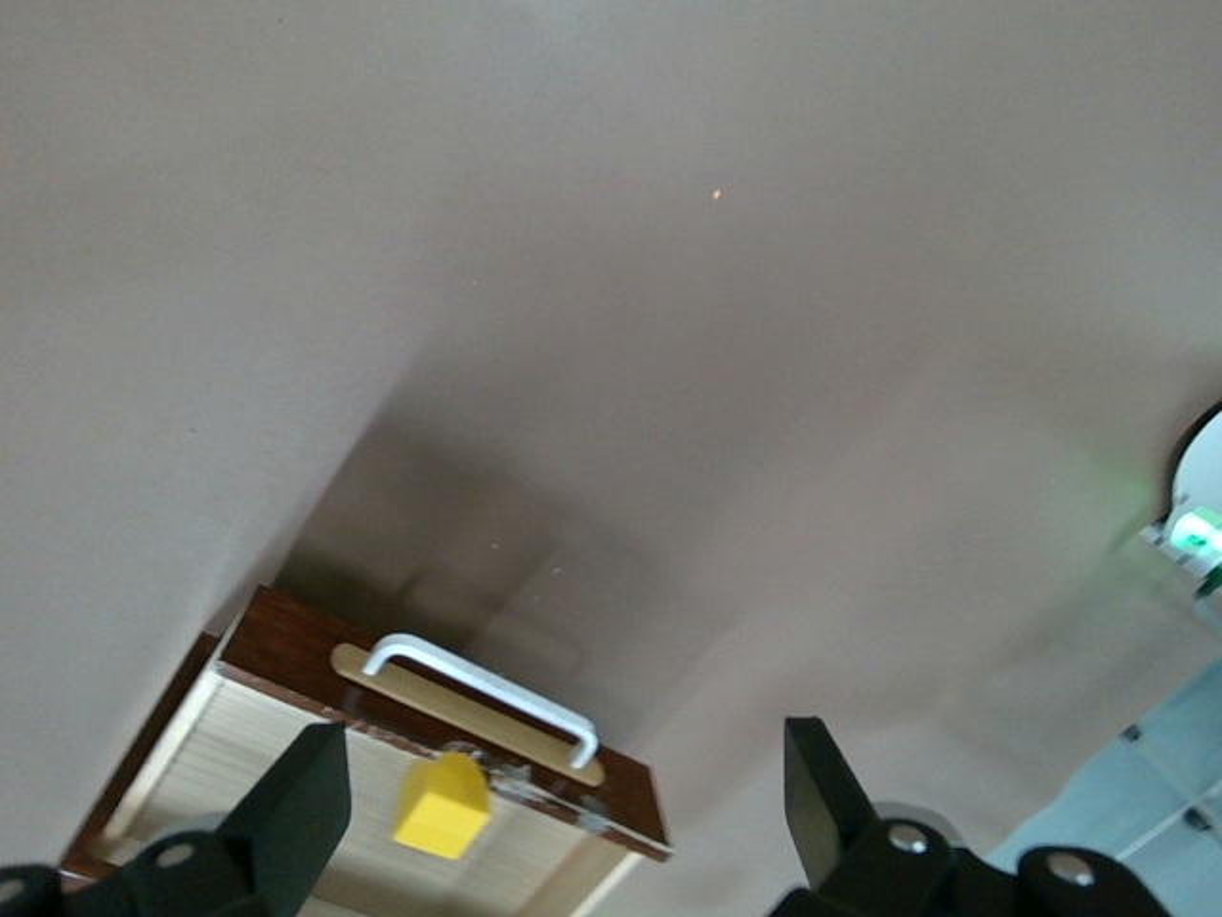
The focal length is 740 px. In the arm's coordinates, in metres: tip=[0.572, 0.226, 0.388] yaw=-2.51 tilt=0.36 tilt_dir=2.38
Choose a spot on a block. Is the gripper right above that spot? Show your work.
Block: pixel (443, 803)
Where the gripper would land: (556, 293)
Error right in the image ≈ -0.086 m
Error up in the image ≈ -0.287 m
Image right, in the arm's axes = (cos(yaw), sin(yaw)) = (cos(-2.51), sin(-2.51)) = (-0.807, -0.590)
Image up, in the arm's axes = (-sin(yaw), cos(yaw)) = (0.590, -0.807)
Move = error right × image right + error up × image up = -0.086 × (-0.807, -0.590) + (-0.287) × (0.590, -0.807) = (-0.100, 0.282) m
New position = tip + move = (0.572, 0.226) + (-0.100, 0.282) = (0.472, 0.508) m
Distance to move = √((-0.100)² + 0.282²) = 0.299 m
Lined up (within 0.02 m)? 0.299 ≥ 0.02, so no
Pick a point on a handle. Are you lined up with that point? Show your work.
Handle: pixel (489, 686)
Where the gripper would land: (556, 293)
Error right in the image ≈ -0.052 m
Error up in the image ≈ -0.216 m
Image right, in the arm's axes = (cos(yaw), sin(yaw)) = (cos(-2.51), sin(-2.51)) = (-0.807, -0.590)
Image up, in the arm's axes = (-sin(yaw), cos(yaw)) = (0.590, -0.807)
Move = error right × image right + error up × image up = -0.052 × (-0.807, -0.590) + (-0.216) × (0.590, -0.807) = (-0.085, 0.205) m
New position = tip + move = (0.572, 0.226) + (-0.085, 0.205) = (0.487, 0.431) m
Distance to move = √((-0.085)² + 0.205²) = 0.222 m
Lined up (within 0.02 m)? 0.222 ≥ 0.02, so no
